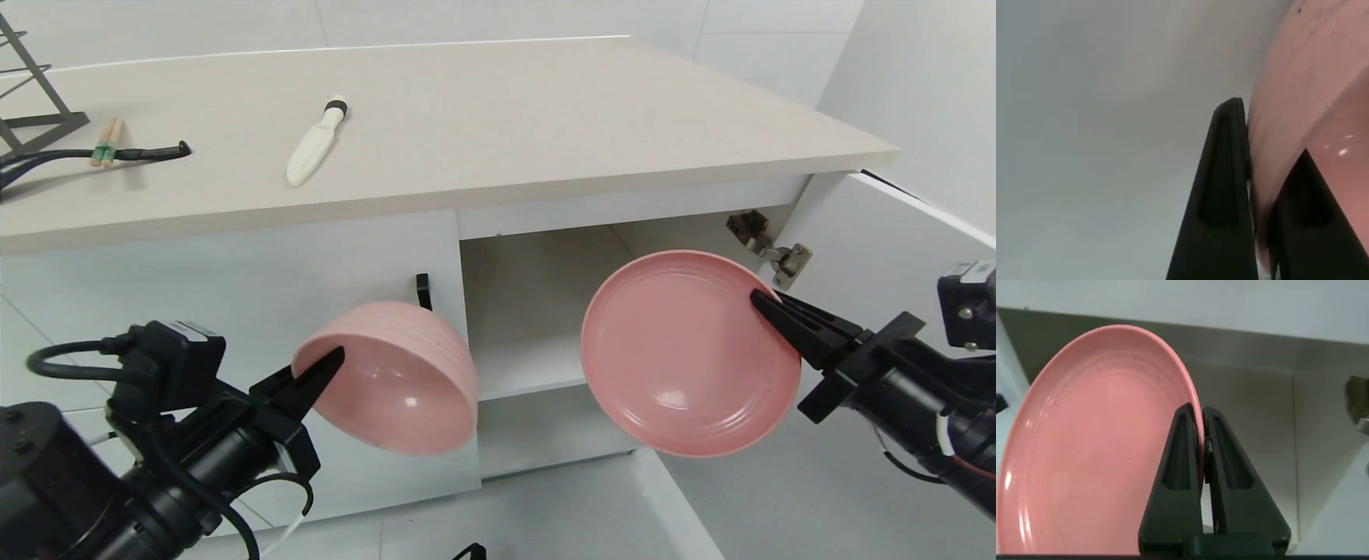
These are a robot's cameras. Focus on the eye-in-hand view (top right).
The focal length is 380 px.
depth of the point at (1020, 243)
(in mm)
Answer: 170 millimeters
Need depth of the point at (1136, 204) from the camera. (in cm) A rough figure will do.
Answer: 20 centimeters
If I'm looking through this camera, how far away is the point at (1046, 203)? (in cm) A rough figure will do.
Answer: 16 centimeters
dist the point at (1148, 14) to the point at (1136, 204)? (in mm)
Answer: 109 millimeters
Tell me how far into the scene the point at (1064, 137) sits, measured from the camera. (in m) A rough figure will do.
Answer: 0.14 meters
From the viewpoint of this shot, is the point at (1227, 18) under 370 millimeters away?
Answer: yes
